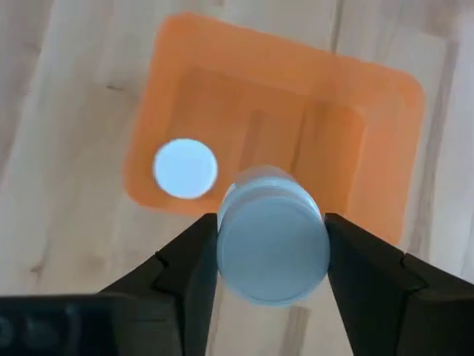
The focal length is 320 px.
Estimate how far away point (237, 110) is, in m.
0.273
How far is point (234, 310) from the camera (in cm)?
26.7
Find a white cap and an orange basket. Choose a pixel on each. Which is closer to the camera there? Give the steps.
White cap: at (186, 167), depth ≈ 19.5 cm
Orange basket: at (300, 109), depth ≈ 27.9 cm
Compare the depths: 19.5 < 27.9
Closer: white cap
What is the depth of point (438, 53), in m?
0.297
